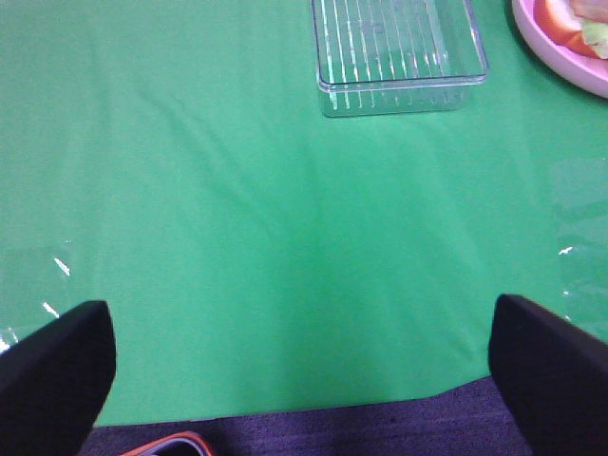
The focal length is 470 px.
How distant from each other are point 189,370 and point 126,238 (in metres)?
0.110

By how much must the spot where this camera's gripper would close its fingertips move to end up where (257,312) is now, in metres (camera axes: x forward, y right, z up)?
(0.217, -0.032, -0.044)

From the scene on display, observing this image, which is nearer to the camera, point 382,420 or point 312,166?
point 382,420

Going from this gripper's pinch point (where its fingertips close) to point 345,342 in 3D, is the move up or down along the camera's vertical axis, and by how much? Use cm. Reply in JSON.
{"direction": "down", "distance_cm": 6.4}

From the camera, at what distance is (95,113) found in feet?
1.307

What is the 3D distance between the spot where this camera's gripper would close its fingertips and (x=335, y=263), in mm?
234

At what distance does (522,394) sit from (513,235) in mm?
283

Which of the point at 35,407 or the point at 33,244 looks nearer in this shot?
the point at 35,407

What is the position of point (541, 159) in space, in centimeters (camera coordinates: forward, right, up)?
(39.2, 19.8, 4.0)

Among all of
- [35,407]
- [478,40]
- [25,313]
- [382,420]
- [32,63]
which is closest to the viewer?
[35,407]

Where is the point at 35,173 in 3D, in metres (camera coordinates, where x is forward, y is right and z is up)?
(0.375, -0.211, 0.027)

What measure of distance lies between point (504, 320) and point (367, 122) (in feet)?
1.002

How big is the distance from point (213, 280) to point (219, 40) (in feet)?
0.737

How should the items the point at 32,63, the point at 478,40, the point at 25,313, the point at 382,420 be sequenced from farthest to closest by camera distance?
the point at 32,63
the point at 478,40
the point at 25,313
the point at 382,420

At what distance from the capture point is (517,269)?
13.97 inches

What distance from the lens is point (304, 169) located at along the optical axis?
383 millimetres

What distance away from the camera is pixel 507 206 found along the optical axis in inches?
14.76

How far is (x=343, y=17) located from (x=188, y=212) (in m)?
0.238

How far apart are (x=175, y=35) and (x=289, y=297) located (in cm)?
26.4

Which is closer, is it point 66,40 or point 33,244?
point 33,244

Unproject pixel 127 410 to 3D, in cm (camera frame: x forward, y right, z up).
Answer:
(31.0, -11.4, -13.4)

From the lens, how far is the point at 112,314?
0.334 meters

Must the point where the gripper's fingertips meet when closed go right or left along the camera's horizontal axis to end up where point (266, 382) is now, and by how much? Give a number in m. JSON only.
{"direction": "left", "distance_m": 0.024}

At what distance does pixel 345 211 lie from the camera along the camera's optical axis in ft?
1.213

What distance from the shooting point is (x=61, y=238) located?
35.4cm

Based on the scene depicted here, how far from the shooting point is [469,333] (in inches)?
13.21

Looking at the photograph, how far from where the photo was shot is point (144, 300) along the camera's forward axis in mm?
338
